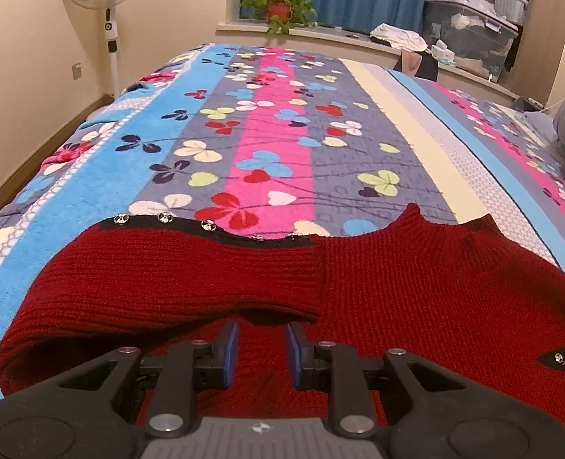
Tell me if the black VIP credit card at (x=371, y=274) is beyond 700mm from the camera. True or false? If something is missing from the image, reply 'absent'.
absent
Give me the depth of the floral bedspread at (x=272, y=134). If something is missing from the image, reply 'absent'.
533mm
